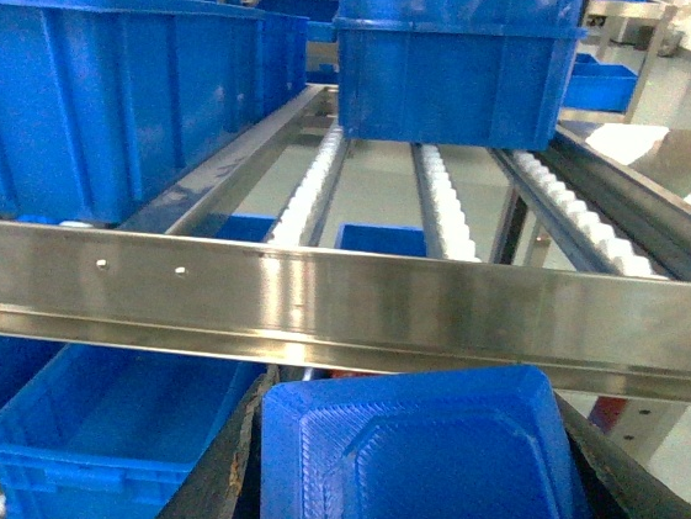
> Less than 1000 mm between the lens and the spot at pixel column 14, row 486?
Yes
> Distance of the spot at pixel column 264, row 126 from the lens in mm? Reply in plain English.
710 mm or so.
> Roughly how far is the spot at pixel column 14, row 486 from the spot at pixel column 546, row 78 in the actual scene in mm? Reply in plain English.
Looks like 934 mm.
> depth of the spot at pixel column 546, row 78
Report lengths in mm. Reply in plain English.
Close to 712 mm.
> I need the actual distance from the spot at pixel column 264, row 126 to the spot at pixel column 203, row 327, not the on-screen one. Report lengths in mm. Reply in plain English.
I'd say 413 mm.
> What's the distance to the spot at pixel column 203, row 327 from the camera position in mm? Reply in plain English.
It's 373 mm away.
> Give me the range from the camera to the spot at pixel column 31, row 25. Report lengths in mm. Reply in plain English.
It's 343 mm away.
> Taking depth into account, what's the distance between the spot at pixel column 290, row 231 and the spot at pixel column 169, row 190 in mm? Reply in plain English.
About 109 mm.
